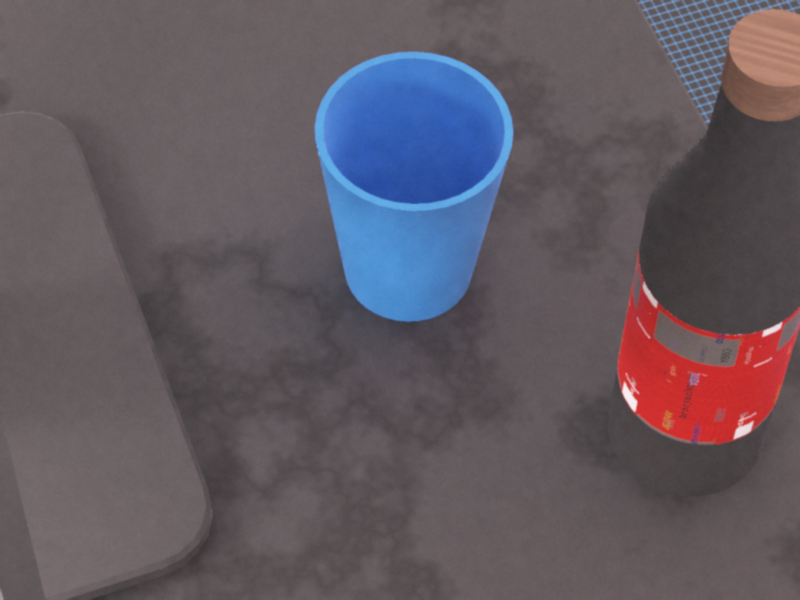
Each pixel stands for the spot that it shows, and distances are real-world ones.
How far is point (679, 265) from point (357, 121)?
173 millimetres

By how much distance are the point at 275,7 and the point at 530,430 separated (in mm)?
232

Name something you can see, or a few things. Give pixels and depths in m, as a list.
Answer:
- cup (412, 157): 0.934 m

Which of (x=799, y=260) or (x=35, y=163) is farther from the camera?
(x=35, y=163)

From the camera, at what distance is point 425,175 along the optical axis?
37.02 inches

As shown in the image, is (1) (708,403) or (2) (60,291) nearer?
(1) (708,403)

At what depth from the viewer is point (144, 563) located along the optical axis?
0.87m

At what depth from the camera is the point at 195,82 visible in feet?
3.28

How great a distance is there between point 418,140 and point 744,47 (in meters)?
0.23

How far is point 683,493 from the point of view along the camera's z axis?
89.6 centimetres

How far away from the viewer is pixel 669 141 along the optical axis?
988 mm

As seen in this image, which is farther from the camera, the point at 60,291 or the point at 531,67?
the point at 531,67

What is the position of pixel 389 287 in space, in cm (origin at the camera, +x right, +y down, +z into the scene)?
(-0.4, -0.5, 91.3)

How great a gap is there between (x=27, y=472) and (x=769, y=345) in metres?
0.28

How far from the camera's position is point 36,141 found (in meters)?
0.97

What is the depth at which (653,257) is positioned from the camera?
0.80 m

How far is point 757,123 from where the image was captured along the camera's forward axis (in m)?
0.73

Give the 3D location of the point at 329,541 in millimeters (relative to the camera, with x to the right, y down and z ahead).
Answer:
(-26, 90, 884)
